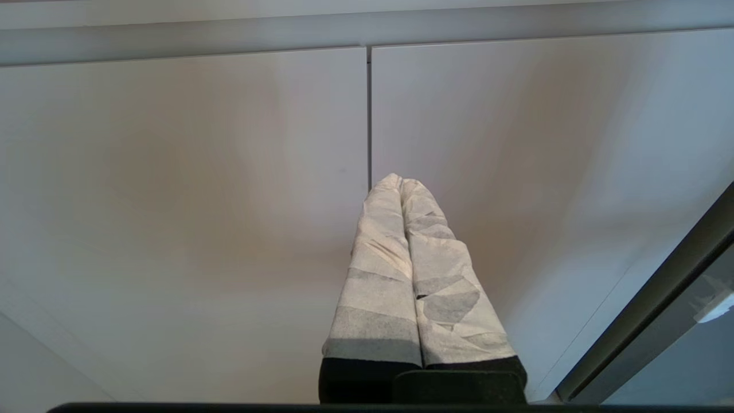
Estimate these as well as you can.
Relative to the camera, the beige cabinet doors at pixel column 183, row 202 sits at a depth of 42.0 centimetres.
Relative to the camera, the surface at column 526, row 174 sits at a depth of 46.9 centimetres.
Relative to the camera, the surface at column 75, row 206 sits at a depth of 40.5 centimetres.
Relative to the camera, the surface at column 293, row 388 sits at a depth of 82.0 centimetres.
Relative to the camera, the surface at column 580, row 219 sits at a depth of 54.8 centimetres.
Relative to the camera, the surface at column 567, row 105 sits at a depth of 40.8 centimetres.
